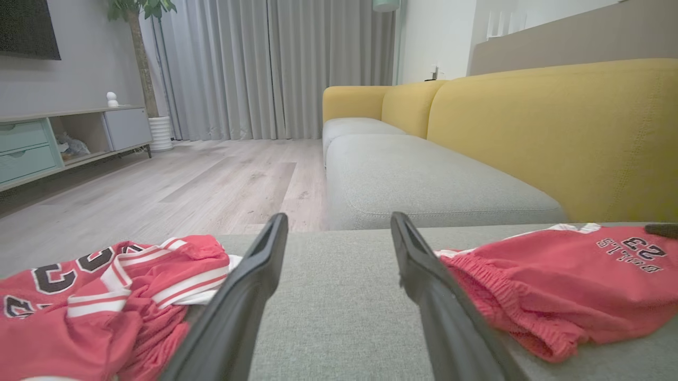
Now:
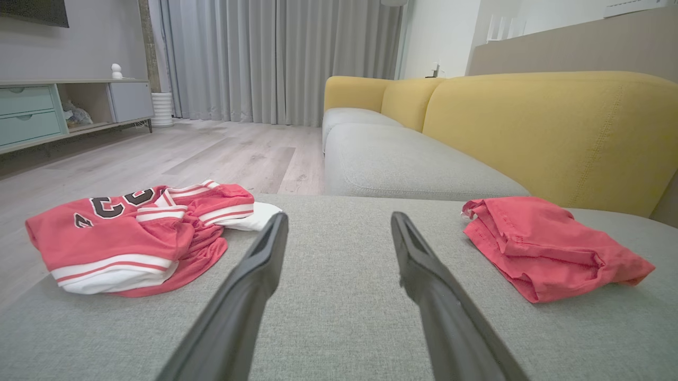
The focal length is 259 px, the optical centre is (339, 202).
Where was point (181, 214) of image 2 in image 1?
[120, 303]
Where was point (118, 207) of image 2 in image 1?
[70, 276]
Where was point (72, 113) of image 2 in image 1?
[68, 145]
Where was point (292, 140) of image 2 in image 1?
[293, 155]
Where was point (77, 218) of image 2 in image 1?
[9, 302]
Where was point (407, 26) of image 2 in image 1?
[401, 30]
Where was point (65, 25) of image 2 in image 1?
[57, 58]
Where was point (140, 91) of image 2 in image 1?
[136, 117]
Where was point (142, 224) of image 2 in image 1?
[69, 323]
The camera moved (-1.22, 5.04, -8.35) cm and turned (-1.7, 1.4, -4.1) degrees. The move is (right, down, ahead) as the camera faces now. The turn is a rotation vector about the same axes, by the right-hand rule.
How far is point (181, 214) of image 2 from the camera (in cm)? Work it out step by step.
Match in image 1: (120, 303)
Lens distortion: too large to triangulate
Depth ~ 28.1 cm
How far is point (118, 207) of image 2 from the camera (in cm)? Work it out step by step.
Match in image 1: (70, 276)
Lens distortion: too large to triangulate
Depth ~ 38.0 cm
